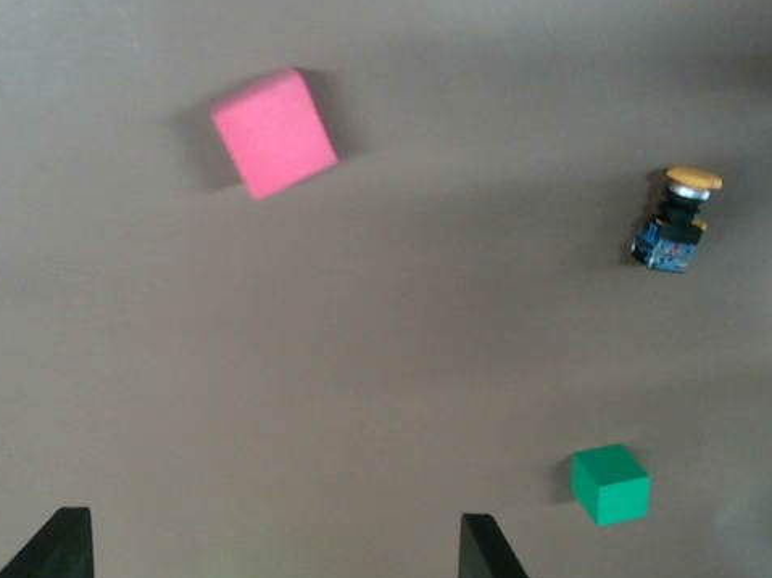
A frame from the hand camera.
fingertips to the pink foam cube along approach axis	9.3 inches
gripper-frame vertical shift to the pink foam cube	6.2 inches up
